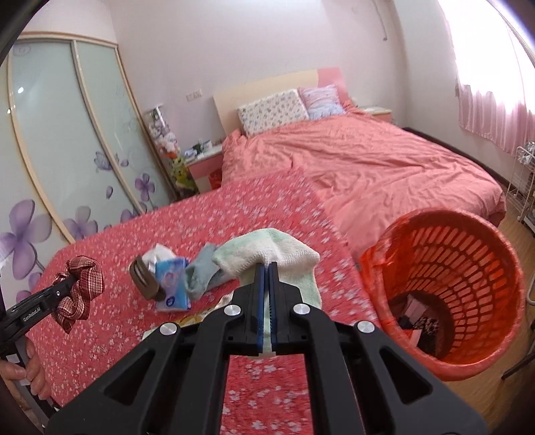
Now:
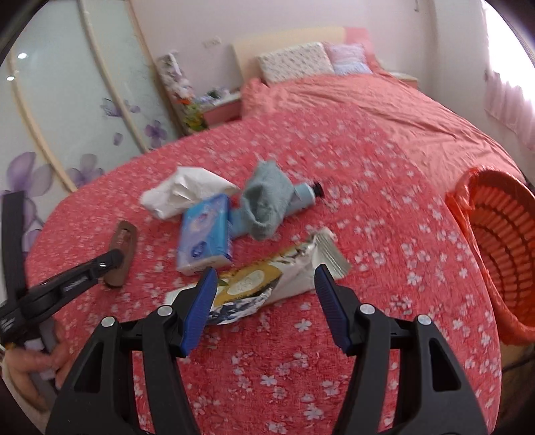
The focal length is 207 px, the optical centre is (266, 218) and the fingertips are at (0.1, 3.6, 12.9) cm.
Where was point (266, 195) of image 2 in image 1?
[197, 272]
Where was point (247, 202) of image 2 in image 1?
[186, 276]
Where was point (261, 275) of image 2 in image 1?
[194, 321]
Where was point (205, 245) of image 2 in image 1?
[174, 299]
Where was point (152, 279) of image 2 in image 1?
[137, 323]
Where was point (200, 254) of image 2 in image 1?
[171, 304]
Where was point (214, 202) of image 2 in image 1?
[176, 265]
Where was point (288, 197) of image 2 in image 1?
[213, 273]
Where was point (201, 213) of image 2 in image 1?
[169, 272]
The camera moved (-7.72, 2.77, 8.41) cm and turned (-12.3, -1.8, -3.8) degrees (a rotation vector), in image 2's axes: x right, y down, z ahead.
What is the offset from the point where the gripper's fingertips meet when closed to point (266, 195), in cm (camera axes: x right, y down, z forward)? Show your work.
Same point in image 1: (197, 272)
Lens distortion: too large to triangulate
Depth by eye ≈ 14.8 cm
Right of the camera = (x − centre x) × depth / focal length = (266 − 266) × 14.8 / 207 = 0.0 cm
Down from the camera = (y − centre y) × depth / focal length = (195 − 218) × 14.8 / 207 = -1.6 cm
Offset = (right, down, depth) − fingertips = (0.0, -1.6, 14.8) − (0.1, 3.6, 12.9) = (-0.1, -5.2, 1.9) cm
Between the fingers? no
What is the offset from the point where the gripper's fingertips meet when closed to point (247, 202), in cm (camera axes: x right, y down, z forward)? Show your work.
Same point in image 1: (186, 276)
Lens distortion: too large to triangulate
Depth by eye ≈ 15.1 cm
Right of the camera = (x − centre x) × depth / focal length = (247 − 266) × 15.1 / 207 = -1.4 cm
Down from the camera = (y − centre y) × depth / focal length = (202 − 218) × 15.1 / 207 = -1.2 cm
Offset = (right, down, depth) − fingertips = (-1.4, -1.2, 15.1) − (0.1, 3.6, 12.9) = (-1.5, -4.8, 2.2) cm
Between the fingers? no
